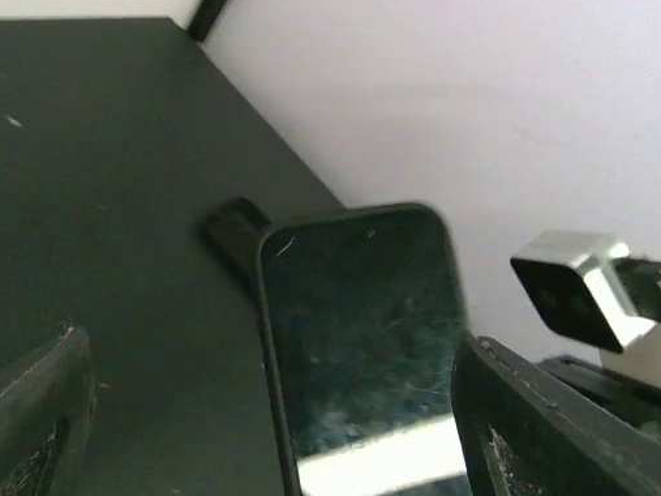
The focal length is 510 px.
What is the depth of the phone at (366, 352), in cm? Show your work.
Actual size ≈ 7.8 cm
Edge pixels: (344, 211), (380, 437)
Size in pixels = √((380 − 344)² + (437 − 211)²) = 229 px
Distance from the camera = focal length × actual size / size in pixels = 510 × 7.8 / 229 = 17.4 cm
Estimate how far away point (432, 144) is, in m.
0.619
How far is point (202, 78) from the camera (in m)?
0.659
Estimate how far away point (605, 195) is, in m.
0.528
